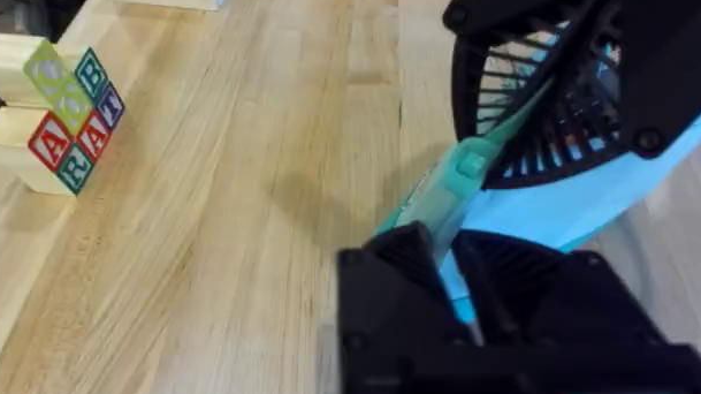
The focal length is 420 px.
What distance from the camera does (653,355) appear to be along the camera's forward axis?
0.099 m

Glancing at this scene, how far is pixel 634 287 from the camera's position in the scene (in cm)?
26.8

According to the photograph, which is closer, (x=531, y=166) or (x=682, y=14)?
(x=682, y=14)

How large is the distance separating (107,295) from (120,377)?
5.2cm

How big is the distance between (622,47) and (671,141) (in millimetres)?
29

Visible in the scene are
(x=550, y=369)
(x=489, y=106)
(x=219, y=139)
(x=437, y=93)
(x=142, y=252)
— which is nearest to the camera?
(x=550, y=369)

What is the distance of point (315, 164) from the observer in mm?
317

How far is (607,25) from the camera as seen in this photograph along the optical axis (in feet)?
0.414

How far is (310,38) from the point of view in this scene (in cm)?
39.4

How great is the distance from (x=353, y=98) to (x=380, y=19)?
0.111 metres

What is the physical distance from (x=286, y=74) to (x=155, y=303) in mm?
215

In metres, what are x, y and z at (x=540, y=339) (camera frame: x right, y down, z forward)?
(0.048, 0.036, 0.106)

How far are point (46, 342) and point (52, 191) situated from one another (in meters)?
0.107

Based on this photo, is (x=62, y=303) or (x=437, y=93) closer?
(x=62, y=303)

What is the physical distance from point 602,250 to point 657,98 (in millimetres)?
196

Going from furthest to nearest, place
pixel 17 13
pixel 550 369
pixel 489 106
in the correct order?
pixel 17 13, pixel 489 106, pixel 550 369

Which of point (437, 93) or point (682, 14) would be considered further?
point (437, 93)

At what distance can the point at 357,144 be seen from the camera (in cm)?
32.7

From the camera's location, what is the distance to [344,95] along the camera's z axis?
0.356 m

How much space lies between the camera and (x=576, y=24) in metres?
0.130

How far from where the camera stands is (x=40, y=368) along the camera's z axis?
0.239m

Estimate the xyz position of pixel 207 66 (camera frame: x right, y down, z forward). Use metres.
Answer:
(-0.127, -0.116, 0.373)

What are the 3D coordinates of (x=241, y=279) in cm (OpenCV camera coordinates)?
(-7.0, 5.2, 26.8)
